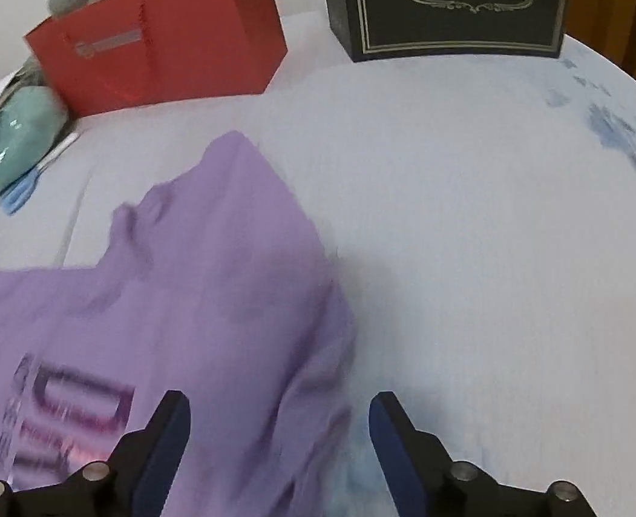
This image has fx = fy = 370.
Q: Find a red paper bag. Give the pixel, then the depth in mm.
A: x=165, y=54, 303 millimetres
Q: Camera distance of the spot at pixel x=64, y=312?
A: 230 millimetres.
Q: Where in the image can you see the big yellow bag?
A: Not in frame.
